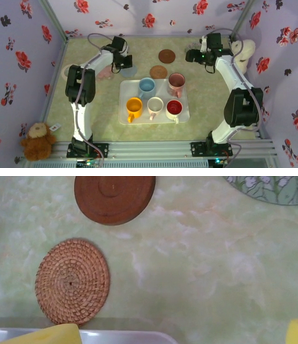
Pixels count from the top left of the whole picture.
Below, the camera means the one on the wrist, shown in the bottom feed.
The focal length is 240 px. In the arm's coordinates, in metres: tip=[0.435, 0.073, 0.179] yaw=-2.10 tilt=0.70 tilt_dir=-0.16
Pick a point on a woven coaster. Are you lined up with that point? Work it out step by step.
Woven coaster: at (72, 281)
Where the gripper would land if lowered vertically: (229, 304)
Error right in the image ≈ -0.188 m
Error up in the image ≈ 0.029 m
Image right, in the arm's axes = (cos(yaw), sin(yaw)) = (cos(-2.10), sin(-2.10)) = (-0.505, -0.863)
Image up, in the arm's axes = (-sin(yaw), cos(yaw)) = (0.863, -0.505)
Move = error right · image right + error up · image up = -0.188 · (-0.505, -0.863) + 0.029 · (0.863, -0.505) = (0.120, 0.148) m
Target = tip + move = (0.435, 0.073) + (0.120, 0.148) = (0.555, 0.221) m
Distance to move = √(0.120² + 0.148²) = 0.191 m
Lined up (within 0.02 m)? 0.191 ≥ 0.02, so no
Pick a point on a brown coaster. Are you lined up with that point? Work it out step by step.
Brown coaster: at (115, 182)
Where the gripper would land if lowered vertically: (229, 304)
Error right in the image ≈ -0.128 m
Error up in the image ≈ 0.149 m
Image right, in the arm's axes = (cos(yaw), sin(yaw)) = (cos(-2.10), sin(-2.10)) = (-0.505, -0.863)
Image up, in the arm's axes = (-sin(yaw), cos(yaw)) = (0.863, -0.505)
Move = error right · image right + error up · image up = -0.128 · (-0.505, -0.863) + 0.149 · (0.863, -0.505) = (0.193, 0.035) m
Target = tip + move = (0.435, 0.073) + (0.193, 0.035) = (0.628, 0.108) m
Distance to move = √(0.193² + 0.035²) = 0.196 m
Lined up (within 0.02 m)? 0.196 ≥ 0.02, so no
